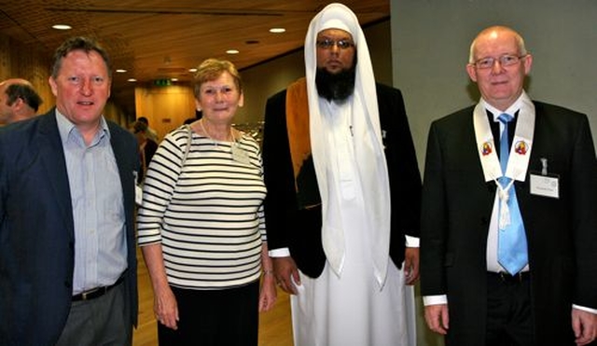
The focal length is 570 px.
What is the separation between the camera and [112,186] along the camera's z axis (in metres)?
2.11

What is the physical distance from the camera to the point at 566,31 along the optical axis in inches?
109

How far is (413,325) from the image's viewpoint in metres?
2.74

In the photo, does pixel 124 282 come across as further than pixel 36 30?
No

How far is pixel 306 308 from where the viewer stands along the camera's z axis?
263 centimetres

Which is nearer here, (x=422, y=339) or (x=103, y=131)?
(x=103, y=131)

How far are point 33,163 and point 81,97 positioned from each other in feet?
0.93

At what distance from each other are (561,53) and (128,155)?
209cm

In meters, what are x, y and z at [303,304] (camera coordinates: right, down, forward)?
(0.02, 0.61, 2.64)

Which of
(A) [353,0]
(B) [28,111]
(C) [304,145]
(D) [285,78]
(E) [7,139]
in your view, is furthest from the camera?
(D) [285,78]

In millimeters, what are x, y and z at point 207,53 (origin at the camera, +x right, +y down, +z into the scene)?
(-1491, -1957, 9359)

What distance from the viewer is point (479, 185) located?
211cm

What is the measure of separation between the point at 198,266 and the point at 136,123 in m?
6.85

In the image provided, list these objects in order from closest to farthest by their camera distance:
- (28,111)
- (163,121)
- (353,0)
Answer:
(28,111)
(353,0)
(163,121)

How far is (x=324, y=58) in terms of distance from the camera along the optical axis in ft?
8.46

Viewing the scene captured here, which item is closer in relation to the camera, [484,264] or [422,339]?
[484,264]

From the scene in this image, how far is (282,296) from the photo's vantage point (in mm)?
5547

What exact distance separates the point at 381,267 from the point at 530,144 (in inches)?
32.3

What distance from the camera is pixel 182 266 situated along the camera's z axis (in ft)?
7.65

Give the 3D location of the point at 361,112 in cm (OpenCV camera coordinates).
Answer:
(28, -27, 256)

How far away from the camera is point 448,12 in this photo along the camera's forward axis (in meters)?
3.29

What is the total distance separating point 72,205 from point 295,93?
1.13 meters

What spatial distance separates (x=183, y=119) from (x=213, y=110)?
13.0 metres
